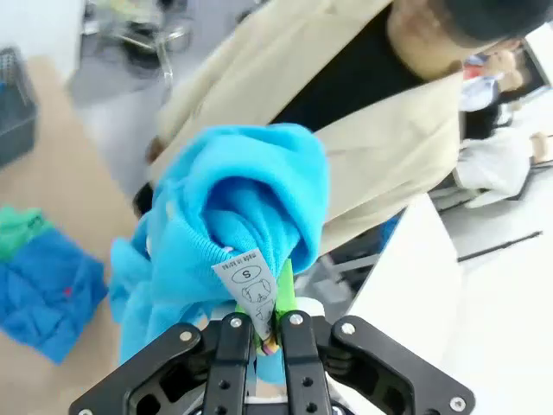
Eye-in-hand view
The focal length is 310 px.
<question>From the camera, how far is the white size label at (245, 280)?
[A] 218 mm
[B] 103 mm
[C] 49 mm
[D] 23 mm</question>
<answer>B</answer>
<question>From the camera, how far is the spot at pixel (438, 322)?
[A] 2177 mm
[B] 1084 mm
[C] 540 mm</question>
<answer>B</answer>
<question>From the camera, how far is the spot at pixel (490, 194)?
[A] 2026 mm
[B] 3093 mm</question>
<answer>A</answer>
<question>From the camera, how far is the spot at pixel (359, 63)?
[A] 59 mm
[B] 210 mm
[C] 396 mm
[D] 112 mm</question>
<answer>C</answer>
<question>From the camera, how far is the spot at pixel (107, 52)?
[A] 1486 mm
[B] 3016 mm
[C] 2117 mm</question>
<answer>A</answer>
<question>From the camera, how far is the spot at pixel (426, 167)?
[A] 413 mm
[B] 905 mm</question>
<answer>A</answer>
